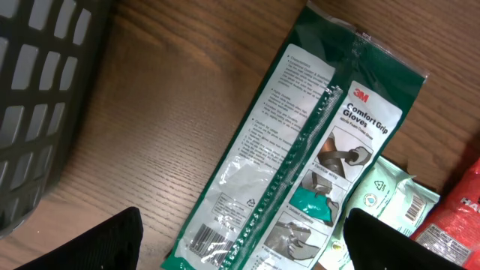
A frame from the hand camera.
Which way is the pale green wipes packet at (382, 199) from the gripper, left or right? right
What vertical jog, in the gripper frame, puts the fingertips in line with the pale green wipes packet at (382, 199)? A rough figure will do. 0.09 m down
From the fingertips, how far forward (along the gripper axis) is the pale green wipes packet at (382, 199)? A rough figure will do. roughly 0.11 m
